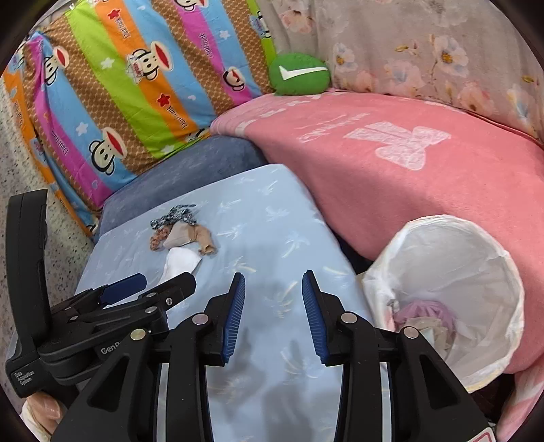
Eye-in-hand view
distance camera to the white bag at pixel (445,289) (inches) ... 11.7
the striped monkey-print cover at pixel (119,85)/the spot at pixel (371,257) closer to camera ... spot at pixel (371,257)
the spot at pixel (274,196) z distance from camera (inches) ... 16.9
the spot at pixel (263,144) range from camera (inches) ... 26.7
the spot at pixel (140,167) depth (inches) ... 34.2
